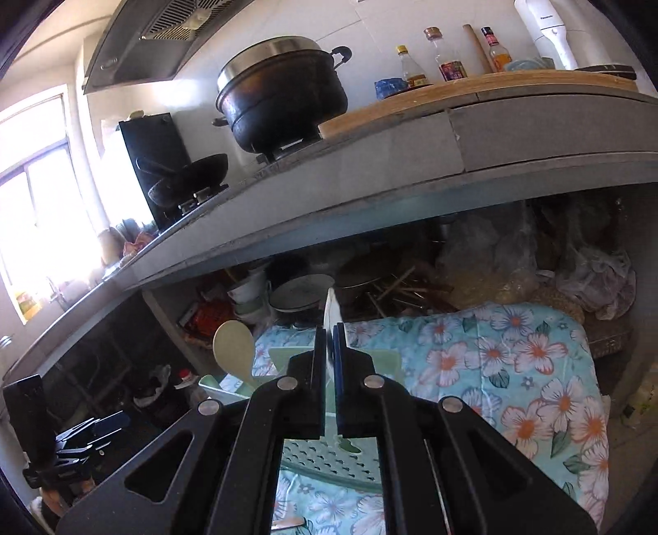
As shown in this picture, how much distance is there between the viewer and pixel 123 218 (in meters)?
1.072

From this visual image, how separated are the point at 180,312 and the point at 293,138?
744 mm

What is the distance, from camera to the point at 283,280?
2.926ft

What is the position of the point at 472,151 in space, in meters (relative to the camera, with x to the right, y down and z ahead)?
(0.123, -0.101, 0.169)

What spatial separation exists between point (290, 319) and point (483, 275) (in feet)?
1.285

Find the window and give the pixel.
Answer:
(37, 198)

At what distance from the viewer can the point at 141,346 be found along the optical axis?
1.114 metres

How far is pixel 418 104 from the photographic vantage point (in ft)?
0.555

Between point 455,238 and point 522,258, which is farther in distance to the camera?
point 455,238

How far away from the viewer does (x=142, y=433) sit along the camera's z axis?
940 millimetres

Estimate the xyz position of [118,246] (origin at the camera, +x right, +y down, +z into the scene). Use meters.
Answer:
(-1.176, -0.145, 1.068)

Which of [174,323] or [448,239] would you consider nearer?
[448,239]

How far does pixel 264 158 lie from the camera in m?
0.579

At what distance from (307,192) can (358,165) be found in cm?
6.3

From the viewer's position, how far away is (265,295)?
0.760 m

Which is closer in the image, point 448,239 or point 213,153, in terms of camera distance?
point 448,239

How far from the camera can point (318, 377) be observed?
86 mm

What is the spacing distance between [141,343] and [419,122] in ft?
5.161
